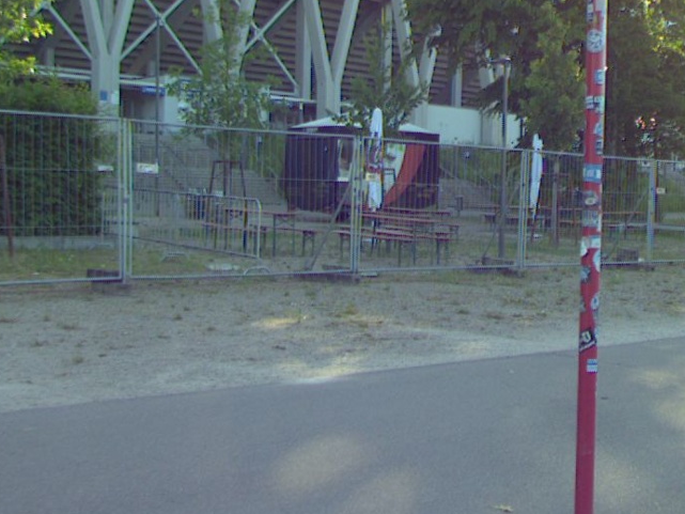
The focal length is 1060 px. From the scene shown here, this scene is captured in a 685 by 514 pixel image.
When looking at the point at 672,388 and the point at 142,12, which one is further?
the point at 142,12

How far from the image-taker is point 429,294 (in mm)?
13162

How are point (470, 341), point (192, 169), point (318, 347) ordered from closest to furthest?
point (318, 347), point (470, 341), point (192, 169)

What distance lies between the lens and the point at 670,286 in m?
15.5

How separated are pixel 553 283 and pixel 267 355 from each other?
25.6 feet

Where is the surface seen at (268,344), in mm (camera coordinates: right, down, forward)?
(-606, 691, 8768)

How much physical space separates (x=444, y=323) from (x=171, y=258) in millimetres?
7051

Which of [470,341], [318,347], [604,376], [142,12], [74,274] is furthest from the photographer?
[142,12]

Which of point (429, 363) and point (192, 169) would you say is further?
point (192, 169)

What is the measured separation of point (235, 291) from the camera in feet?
41.5

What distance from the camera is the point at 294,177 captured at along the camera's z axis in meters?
34.2

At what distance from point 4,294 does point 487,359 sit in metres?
5.61

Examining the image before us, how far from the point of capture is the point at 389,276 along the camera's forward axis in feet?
49.2

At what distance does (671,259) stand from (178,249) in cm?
984

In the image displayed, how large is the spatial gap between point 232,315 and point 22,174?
8.87m

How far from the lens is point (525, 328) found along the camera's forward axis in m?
10.6

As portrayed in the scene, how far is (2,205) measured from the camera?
693 inches

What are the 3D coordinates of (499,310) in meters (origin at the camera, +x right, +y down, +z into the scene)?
(1.72, 0.56, 11.58)

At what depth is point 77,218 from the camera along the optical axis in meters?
18.5

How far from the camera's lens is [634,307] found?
12709 mm

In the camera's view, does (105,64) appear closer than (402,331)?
No

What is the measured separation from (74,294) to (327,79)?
57.6 metres

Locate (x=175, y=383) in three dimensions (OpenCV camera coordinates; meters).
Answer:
(-1.12, 0.82, 7.19)
